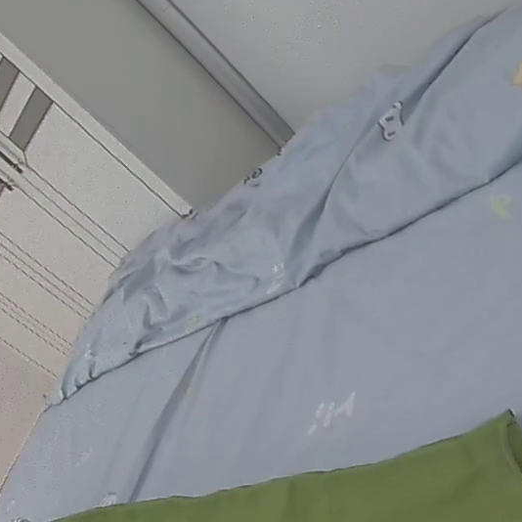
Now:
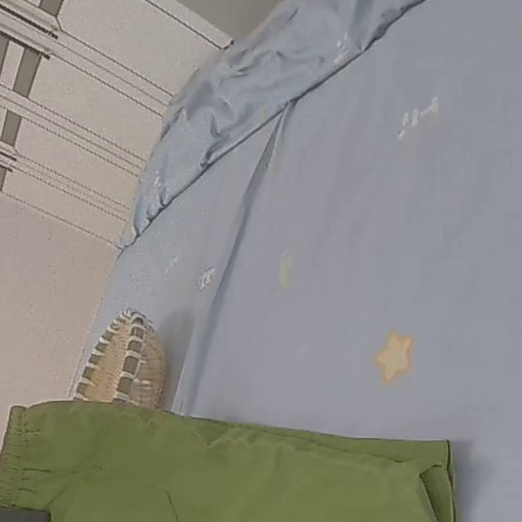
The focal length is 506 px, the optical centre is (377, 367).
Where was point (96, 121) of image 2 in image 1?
[50, 259]
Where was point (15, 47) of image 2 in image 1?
out of view
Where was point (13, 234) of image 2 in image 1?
out of view
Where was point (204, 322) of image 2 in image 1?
out of view
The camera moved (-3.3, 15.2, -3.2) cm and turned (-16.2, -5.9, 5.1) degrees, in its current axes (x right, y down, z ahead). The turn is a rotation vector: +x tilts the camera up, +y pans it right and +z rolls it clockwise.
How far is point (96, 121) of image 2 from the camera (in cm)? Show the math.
In image 1: (50, 259)
Lens distortion: too large to triangulate
Estimated depth ≈ 154.3 cm
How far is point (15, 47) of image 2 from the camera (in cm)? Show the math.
In image 1: out of view, so can't triangulate
Estimated depth ≈ 121.4 cm
